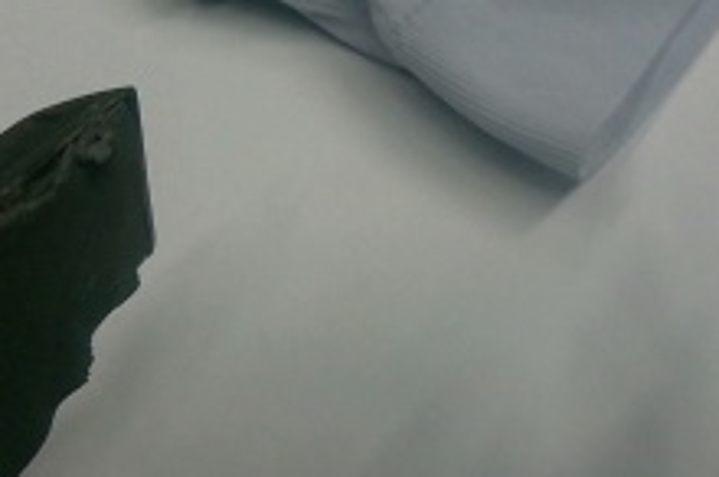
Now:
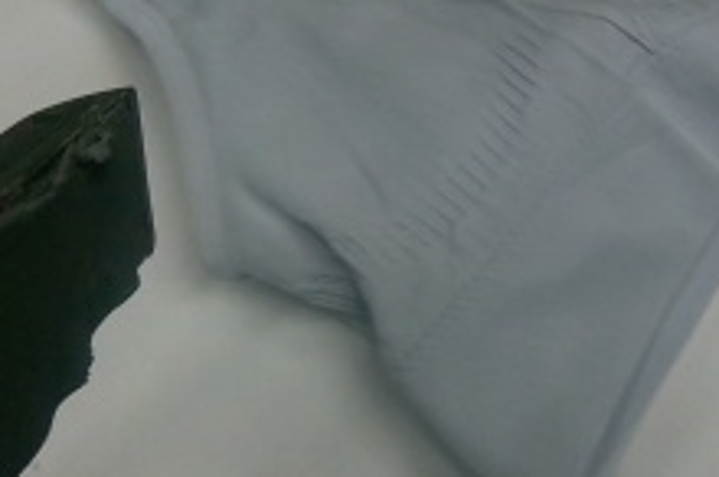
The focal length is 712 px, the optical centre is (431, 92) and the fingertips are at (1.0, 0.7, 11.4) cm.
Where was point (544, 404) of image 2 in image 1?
[554, 74]
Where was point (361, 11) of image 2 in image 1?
out of view
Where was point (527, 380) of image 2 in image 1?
[535, 53]
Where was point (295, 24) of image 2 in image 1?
out of view
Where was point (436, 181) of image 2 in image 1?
out of view
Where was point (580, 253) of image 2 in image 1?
out of view
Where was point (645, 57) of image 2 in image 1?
out of view
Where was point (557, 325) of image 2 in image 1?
[563, 17]
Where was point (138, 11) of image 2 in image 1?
out of view
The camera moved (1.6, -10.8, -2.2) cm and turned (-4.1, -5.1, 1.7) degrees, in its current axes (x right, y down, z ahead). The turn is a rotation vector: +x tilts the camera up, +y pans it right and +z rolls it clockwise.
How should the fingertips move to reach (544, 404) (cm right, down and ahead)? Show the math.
Same point in image 1: (554, 74)
Lens distortion: small
Without the rotation = (554, 74) rotated by (4.1, 5.1, -1.7) degrees = (620, 17)
Shift in y = 17 - 404 = -387 px
Pixels from centre = 17 - 92 = -75 px
Depth = (focal length · move down - pixels from centre · move ahead) / shift = (712 · (-10.8) - (-75) · (-2.2)) / (-387) = (-7689.6 - 165) / (-387) = -7854.6 / (-387) = 20.3 cm
Right of the camera = (x - centre x) · depth / focal length = (544 - 431) · 20.3 / 712 = 3.2 cm
Down from the camera = (y - centre y) · depth / focal length = (404 - 92) · 20.3 / 712 = 8.9 cm
Offset = (right, down, depth) - fingertips = (3.2, 8.9, 20.3) - (1.0, 0.7, 11.4) = (2.2, 8.2, 8.9) cm
Between the fingers? no
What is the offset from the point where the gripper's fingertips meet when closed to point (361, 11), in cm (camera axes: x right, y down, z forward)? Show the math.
Same point in image 1: out of view, so can't triangulate
Depth ≈ 27.8 cm
Right of the camera = (x - centre x) · depth / focal length = (361 - 431) · 27.8 / 712 = -2.7 cm
Down from the camera = (y - centre y) · depth / focal length = (11 - 92) · 27.8 / 712 = -3.2 cm
Offset = (right, down, depth) - fingertips = (-2.7, -3.2, 27.8) - (1.0, 0.7, 11.4) = (-3.7, -3.9, 16.4) cm
Between the fingers? no
